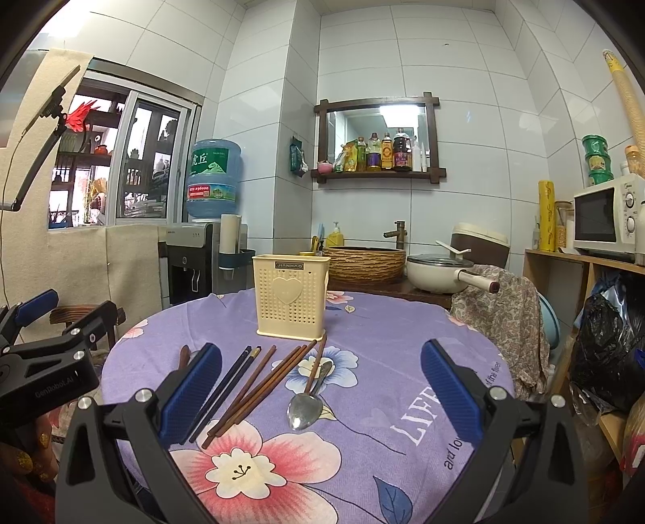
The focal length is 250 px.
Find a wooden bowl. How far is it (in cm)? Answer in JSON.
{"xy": [350, 264], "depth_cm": 97.4}
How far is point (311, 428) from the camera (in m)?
0.220
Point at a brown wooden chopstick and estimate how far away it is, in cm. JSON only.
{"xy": [321, 348], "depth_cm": 41.7}
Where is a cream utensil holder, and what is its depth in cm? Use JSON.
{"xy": [290, 282], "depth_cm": 44.2}
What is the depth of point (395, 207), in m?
1.281
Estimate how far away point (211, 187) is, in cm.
98.7
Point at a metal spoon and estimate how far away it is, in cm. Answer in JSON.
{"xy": [305, 408], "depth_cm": 24.9}
